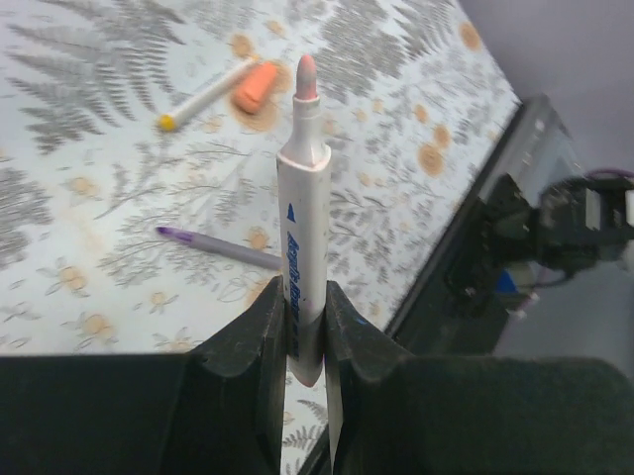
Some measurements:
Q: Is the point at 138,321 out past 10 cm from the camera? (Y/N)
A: Y
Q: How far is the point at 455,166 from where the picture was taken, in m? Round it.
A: 0.47 m
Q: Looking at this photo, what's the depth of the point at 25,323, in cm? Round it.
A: 23 cm
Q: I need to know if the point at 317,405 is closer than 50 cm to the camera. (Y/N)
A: Y
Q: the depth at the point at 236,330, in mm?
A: 93 mm
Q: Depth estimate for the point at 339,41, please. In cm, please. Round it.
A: 40 cm
